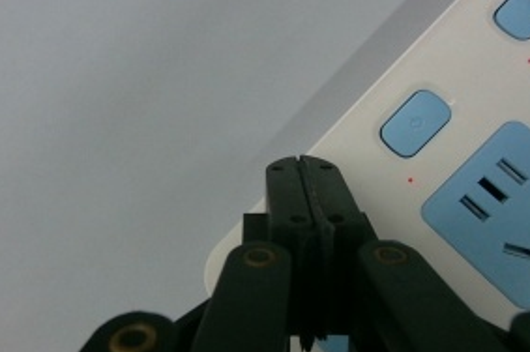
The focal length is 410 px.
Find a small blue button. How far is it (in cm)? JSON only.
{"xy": [422, 117], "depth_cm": 10.7}
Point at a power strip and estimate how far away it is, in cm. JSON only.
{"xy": [493, 148], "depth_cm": 10.1}
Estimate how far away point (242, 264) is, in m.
0.070
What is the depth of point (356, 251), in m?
0.075
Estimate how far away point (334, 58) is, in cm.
14.5
